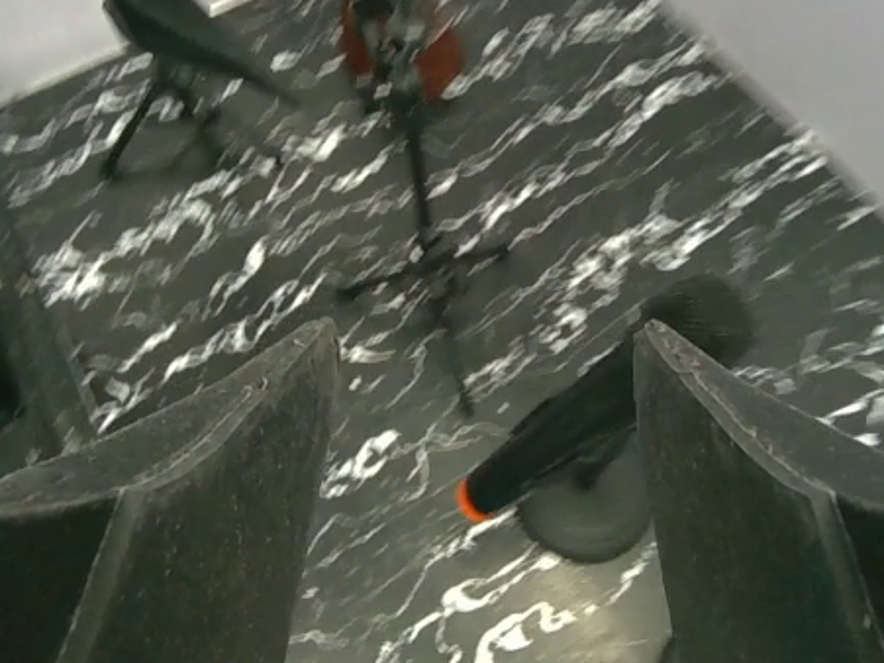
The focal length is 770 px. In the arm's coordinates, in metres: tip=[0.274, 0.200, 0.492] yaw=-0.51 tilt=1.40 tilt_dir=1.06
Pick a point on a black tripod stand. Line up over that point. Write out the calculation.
Black tripod stand: pixel (392, 61)
Where the gripper would land: (495, 600)
Offset right in the picture: about -0.053 m
Offset up in the picture: about 0.233 m
Picture right, in the arm's axes = (cos(yaw), sin(yaw)) = (cos(-0.51), sin(-0.51)) = (0.873, -0.488)
Picture up, in the arm's axes = (-sin(yaw), cos(yaw)) = (0.488, 0.873)
Move = offset right * picture right + offset up * picture up = -0.053 * (0.873, -0.488) + 0.233 * (0.488, 0.873) = (0.067, 0.229) m
Target = tip + move = (0.274, 0.200) + (0.067, 0.229) = (0.341, 0.429) m
Distance to move = sqrt(0.067^2 + 0.229^2) = 0.239 m
Lined up already (within 0.02 m)? 0.239 >= 0.02, so no
